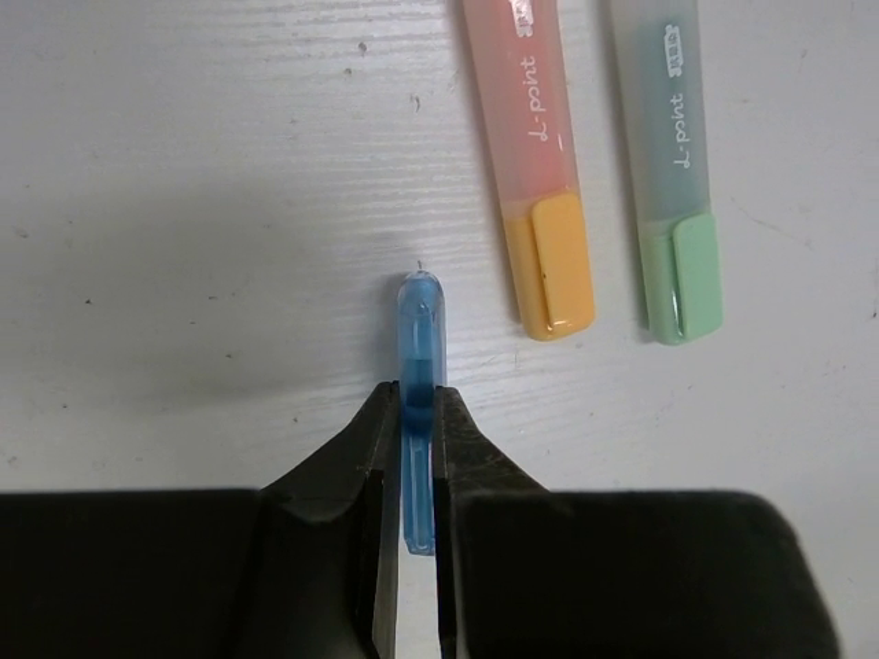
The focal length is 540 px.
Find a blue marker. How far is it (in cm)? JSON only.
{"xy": [419, 301], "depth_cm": 14.7}
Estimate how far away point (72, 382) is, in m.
0.142
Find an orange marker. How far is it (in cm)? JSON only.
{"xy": [514, 33], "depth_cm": 13.0}
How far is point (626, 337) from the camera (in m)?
0.186
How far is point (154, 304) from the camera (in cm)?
14.1
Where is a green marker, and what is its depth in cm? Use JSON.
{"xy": [657, 30], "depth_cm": 14.1}
